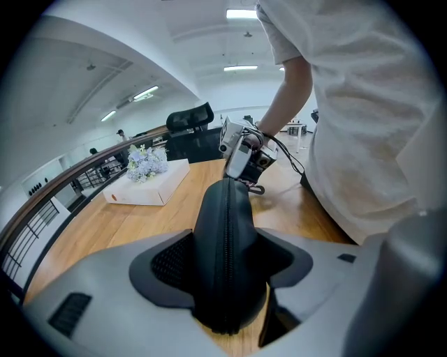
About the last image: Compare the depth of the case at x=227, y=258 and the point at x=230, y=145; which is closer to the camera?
The case at x=227, y=258
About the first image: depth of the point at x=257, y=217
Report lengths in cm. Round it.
21 centimetres
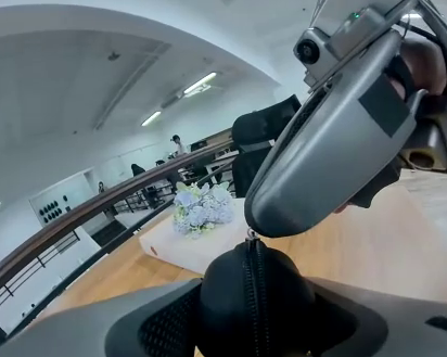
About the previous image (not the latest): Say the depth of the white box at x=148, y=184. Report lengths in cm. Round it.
28 centimetres
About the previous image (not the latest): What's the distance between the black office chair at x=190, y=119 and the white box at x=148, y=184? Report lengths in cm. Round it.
58 centimetres
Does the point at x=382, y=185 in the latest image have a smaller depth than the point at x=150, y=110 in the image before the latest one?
Yes
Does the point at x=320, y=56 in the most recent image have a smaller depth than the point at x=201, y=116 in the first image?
Yes
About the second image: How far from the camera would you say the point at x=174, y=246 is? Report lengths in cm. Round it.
34 centimetres
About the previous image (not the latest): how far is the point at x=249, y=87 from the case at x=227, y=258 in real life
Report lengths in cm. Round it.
512 centimetres
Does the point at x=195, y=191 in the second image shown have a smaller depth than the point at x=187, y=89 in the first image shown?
Yes
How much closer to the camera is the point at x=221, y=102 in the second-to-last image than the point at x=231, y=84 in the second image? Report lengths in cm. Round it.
85 centimetres
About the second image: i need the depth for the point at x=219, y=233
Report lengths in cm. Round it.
33 centimetres
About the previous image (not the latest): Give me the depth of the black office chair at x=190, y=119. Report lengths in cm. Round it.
67 centimetres
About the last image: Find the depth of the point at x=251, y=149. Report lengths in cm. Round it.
82 centimetres
